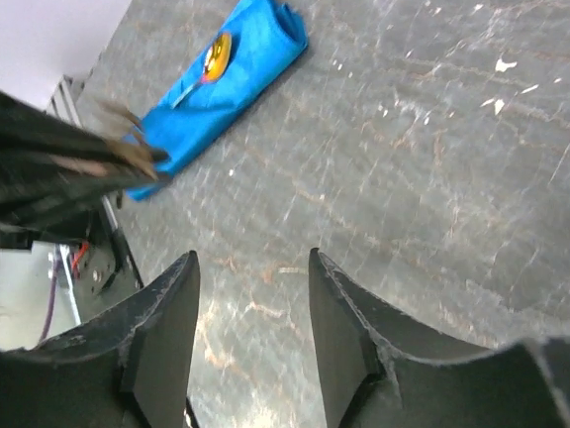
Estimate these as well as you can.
<question>Say the depth of point (36, 119).
A) 16.8 centimetres
B) 30.6 centimetres
C) 9.3 centimetres</question>
<answer>A) 16.8 centimetres</answer>
<question>For this image, determine the depth of point (9, 219).
A) 9.7 centimetres
B) 18.9 centimetres</question>
<answer>B) 18.9 centimetres</answer>
<question>Is point (209, 138) in front of point (129, 101), as seen from the camera?
A) No
B) Yes</question>
<answer>B) Yes</answer>
<question>For this image, determine the depth of point (210, 283).
A) 20.6 centimetres
B) 38.2 centimetres
C) 11.1 centimetres</question>
<answer>B) 38.2 centimetres</answer>
<question>If I'm looking through this camera, how far away is point (208, 230)?
A) 23.8 centimetres
B) 39.7 centimetres</question>
<answer>B) 39.7 centimetres</answer>
<question>what is distance of point (414, 87) to the camera
A) 55.1 centimetres
B) 103.6 centimetres
C) 194.7 centimetres
D) 29.3 centimetres</question>
<answer>D) 29.3 centimetres</answer>
<question>Please give distance of point (208, 230) from point (414, 87).
A) 15.0 centimetres
B) 21.4 centimetres</question>
<answer>B) 21.4 centimetres</answer>
